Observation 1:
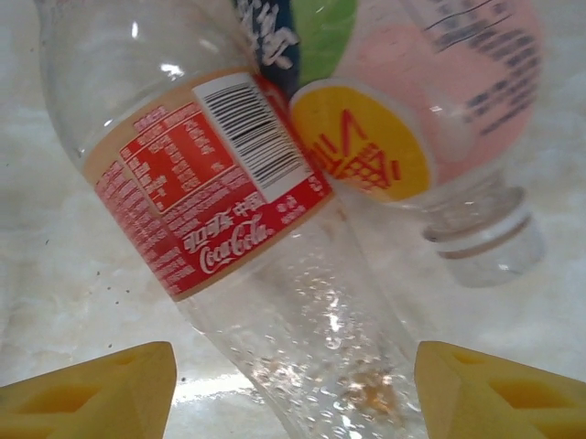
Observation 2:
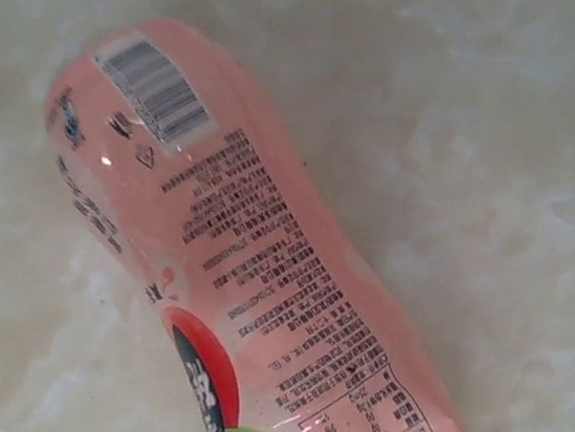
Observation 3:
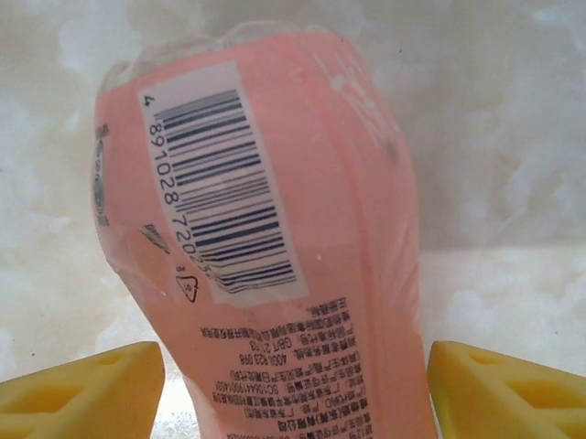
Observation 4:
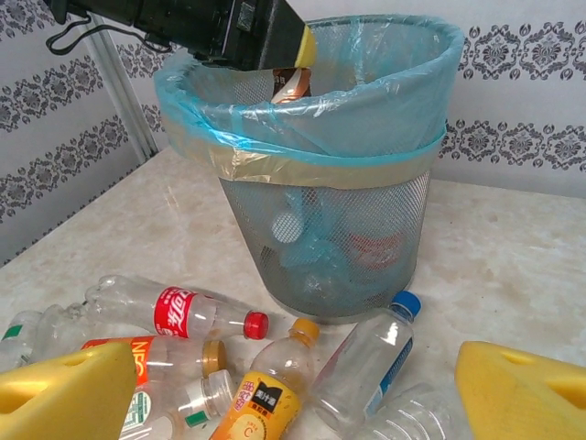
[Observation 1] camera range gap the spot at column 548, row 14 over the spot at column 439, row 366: 2.3 inches
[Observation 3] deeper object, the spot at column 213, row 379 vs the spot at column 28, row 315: the spot at column 28, row 315
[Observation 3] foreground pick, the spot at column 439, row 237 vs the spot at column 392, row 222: the spot at column 392, row 222
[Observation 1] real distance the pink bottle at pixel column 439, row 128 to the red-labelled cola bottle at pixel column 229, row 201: 2.1 inches
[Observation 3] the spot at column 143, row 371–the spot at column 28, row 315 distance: 3.1 inches
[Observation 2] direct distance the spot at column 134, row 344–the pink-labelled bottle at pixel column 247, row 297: 3.2 inches
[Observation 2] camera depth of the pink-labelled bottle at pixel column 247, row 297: 5.7 inches
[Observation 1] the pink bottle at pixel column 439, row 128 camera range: 3.2 inches
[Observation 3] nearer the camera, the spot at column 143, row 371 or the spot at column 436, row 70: the spot at column 143, row 371
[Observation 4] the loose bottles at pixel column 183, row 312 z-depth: 16.0 inches
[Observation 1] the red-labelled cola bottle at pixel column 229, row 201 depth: 3.5 inches
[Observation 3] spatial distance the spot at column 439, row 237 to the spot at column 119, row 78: 4.6 inches
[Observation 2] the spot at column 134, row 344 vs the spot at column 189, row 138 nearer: the spot at column 189, row 138
